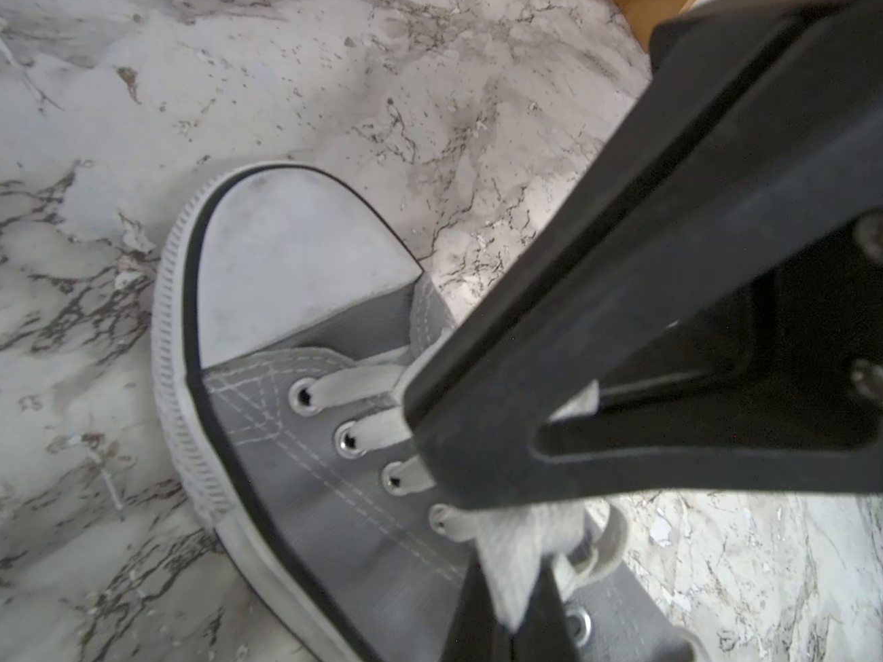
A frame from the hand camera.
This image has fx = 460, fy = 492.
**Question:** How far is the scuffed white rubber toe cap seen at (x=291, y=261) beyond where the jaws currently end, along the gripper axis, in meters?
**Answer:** 0.06 m.

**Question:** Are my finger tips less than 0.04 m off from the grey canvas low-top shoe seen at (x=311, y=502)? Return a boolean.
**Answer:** False

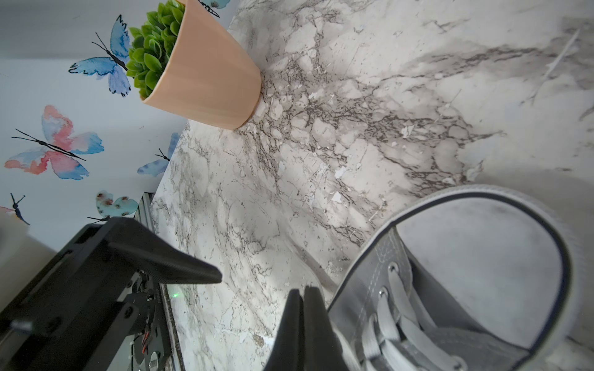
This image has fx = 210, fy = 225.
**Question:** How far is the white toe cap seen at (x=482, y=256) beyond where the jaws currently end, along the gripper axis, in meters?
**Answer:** 0.01 m.

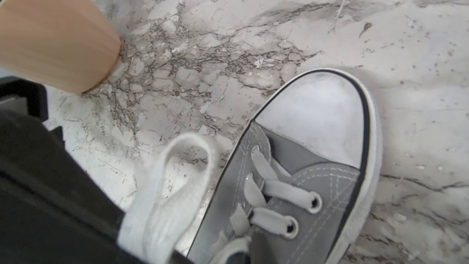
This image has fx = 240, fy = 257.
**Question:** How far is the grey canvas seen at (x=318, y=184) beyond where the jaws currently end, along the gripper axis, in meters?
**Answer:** 0.03 m.

